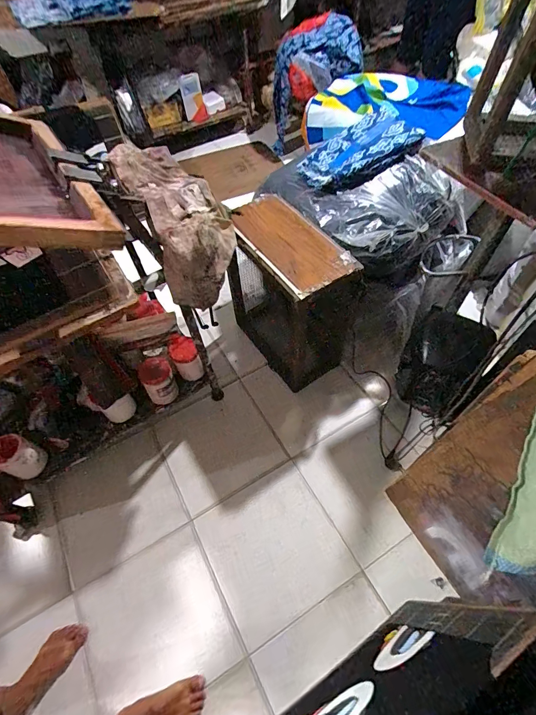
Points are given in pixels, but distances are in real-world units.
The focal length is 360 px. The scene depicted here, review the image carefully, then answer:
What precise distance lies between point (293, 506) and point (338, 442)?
0.950 ft

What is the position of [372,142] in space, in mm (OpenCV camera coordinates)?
(379, -782, 1294)

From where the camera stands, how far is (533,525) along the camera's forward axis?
0.402 meters

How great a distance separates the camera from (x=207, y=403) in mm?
1456

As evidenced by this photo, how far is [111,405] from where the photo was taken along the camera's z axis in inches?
47.52

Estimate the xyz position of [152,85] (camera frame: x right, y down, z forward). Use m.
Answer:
(-0.734, -1.736, 2.236)

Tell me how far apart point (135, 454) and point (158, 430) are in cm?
12.0

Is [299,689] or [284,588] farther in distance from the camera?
[284,588]

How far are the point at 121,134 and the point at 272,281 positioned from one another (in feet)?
4.555

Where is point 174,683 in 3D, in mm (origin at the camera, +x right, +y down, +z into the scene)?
(-254, 883, 983)

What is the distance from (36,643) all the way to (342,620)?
882 millimetres

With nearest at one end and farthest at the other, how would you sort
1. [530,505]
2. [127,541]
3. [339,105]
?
[530,505] < [127,541] < [339,105]

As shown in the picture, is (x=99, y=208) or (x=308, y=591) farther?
(x=308, y=591)

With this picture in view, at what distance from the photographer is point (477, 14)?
184.7 centimetres

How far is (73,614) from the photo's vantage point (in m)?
1.087

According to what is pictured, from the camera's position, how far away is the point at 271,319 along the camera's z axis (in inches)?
62.10

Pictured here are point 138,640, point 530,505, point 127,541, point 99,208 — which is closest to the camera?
point 530,505

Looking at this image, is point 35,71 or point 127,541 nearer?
point 127,541

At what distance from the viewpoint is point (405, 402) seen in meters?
1.328

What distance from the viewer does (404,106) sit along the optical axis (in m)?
1.537

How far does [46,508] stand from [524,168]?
179.3 cm

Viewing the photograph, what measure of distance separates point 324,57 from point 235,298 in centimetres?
167.2

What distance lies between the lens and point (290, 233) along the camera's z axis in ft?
3.846
